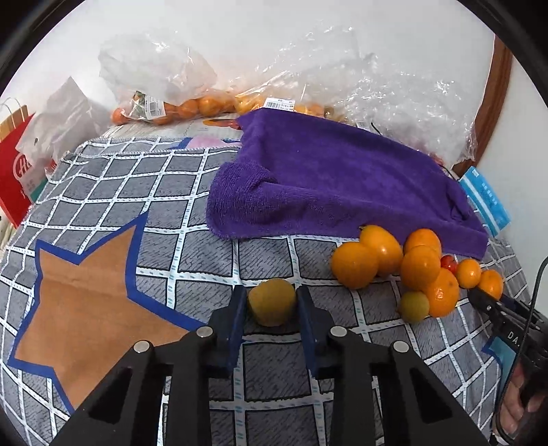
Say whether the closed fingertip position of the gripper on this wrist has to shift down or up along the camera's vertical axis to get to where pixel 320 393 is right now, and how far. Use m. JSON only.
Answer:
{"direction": "down", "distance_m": 0.047}

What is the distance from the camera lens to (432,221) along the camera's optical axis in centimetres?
15.6

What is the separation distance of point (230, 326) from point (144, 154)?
23.6cm

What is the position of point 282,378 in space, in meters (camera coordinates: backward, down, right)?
(-0.093, 0.073, 0.006)

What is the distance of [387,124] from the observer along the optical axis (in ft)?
0.988

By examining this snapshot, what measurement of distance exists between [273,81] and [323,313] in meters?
0.374

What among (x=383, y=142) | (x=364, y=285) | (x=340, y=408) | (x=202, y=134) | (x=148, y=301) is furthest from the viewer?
(x=383, y=142)

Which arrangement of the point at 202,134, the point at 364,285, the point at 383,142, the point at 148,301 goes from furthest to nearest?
the point at 383,142 → the point at 202,134 → the point at 364,285 → the point at 148,301

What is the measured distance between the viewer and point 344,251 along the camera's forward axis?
13.3 cm

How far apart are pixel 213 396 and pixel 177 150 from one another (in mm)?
247

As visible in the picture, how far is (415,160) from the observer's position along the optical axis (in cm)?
29.8

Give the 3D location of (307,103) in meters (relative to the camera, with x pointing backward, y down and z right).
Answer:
(-0.319, -0.242, 0.067)

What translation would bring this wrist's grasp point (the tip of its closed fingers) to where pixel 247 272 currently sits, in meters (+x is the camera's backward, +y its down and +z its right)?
(-0.004, -0.013, -0.015)

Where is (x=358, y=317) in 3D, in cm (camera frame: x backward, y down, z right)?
(-12.5, 5.3, 5.8)

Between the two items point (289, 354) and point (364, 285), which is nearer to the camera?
point (289, 354)

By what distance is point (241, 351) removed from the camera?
0.329 ft

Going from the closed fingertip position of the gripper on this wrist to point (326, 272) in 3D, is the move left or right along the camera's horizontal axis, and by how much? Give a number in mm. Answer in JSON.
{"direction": "right", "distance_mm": 40}

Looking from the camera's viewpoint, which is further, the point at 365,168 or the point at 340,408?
the point at 365,168

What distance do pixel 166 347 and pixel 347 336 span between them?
0.073 meters

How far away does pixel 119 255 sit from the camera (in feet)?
0.402

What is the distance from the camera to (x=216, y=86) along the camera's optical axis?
335 millimetres

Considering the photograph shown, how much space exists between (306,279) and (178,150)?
0.207 m

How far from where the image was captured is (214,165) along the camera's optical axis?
20.2 cm

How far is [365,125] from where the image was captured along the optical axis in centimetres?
31.2

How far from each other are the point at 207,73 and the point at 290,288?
0.329 m

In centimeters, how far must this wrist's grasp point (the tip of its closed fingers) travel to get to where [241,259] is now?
3.0

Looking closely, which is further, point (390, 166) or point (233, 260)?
point (390, 166)
